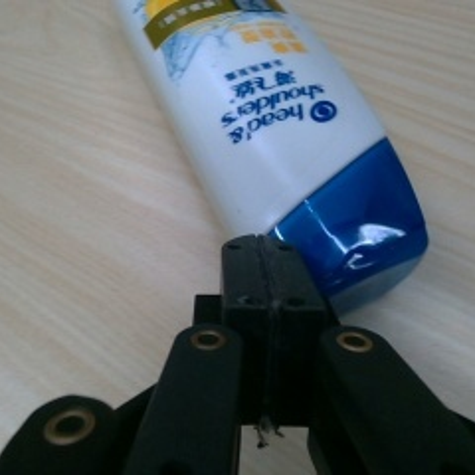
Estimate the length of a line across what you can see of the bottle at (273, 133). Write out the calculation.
True size ≈ 5.4 cm
Endpoints: (196, 173), (357, 91)
Size in the image = √((357 − 196)² + (173 − 91)²) = 181 px
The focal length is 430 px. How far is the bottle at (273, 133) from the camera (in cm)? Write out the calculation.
Distance = focal length × true size ÷ size in the image = 430 × 5.4 ÷ 181 = 12.8 cm
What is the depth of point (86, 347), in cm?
13.3
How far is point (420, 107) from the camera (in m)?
0.161
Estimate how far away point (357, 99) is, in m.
0.127
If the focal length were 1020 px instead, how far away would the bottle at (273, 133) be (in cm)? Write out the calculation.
Distance = focal length × true size ÷ size in the image = 1020 × 5.4 ÷ 181 = 30.4 cm
